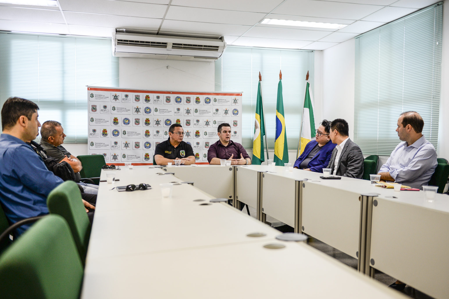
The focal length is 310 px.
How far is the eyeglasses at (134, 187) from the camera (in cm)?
213.5
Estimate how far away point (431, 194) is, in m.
1.754
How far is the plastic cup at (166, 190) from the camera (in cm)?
181.2
